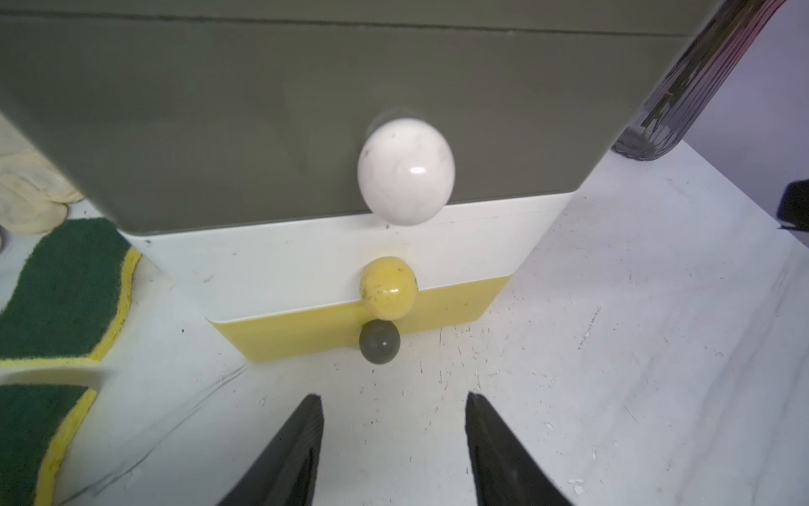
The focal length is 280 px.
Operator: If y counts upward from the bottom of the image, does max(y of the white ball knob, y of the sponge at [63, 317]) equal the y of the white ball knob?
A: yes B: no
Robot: A: yes
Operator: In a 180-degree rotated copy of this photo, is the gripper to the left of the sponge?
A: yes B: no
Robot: A: yes
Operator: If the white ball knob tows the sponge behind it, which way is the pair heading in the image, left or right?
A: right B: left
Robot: A: right
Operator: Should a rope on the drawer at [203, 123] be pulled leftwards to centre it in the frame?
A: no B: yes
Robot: A: no
